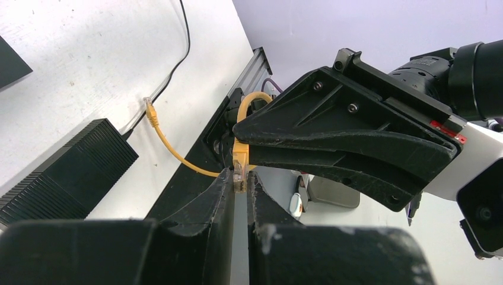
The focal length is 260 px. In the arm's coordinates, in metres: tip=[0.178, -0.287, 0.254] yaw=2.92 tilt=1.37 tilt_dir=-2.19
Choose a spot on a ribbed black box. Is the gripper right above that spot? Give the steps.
Ribbed black box: pixel (60, 192)
Where the gripper would land: (50, 185)
Offset right in the picture: about 0.010 m
Offset up in the picture: about -0.006 m
Picture right, in the arm's axes = (cos(yaw), sin(yaw)) = (cos(2.92), sin(2.92)) = (-0.976, 0.220)
Picture up, in the arm's axes = (-sin(yaw), cos(yaw)) = (-0.220, -0.976)
Move = offset right * picture right + offset up * picture up = 0.010 * (-0.976, 0.220) + (-0.006) * (-0.220, -0.976) = (-0.008, 0.008) m
Target = tip + move = (0.178, -0.287) + (-0.008, 0.008) = (0.170, -0.279) m
Distance to move = sqrt((-0.008)^2 + 0.008^2) = 0.011 m
Lined up (within 0.02 m)? 0.011 < 0.02, so yes
